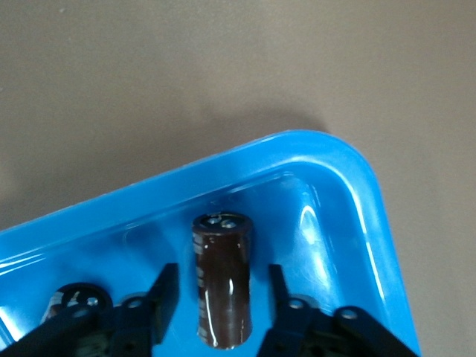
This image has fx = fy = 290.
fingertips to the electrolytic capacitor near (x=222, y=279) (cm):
4
